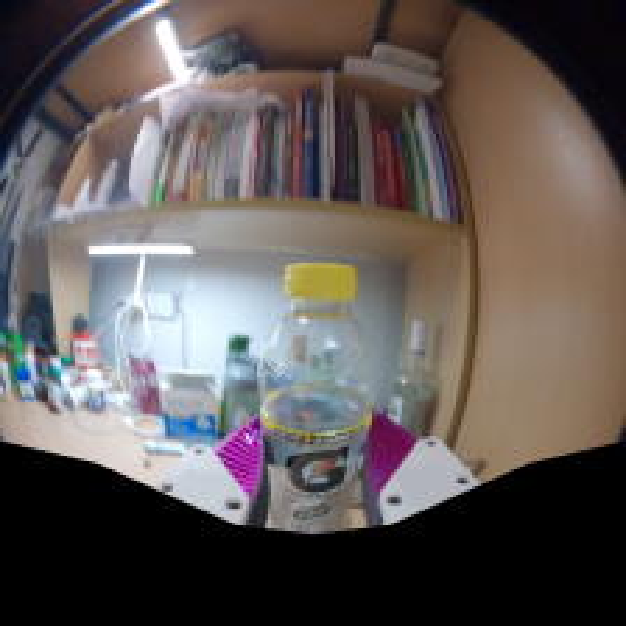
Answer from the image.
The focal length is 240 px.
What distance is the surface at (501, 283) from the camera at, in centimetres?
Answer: 27.6
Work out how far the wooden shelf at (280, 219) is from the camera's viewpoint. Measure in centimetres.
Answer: 37.1
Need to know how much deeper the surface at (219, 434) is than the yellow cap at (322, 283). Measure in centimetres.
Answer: 37.7
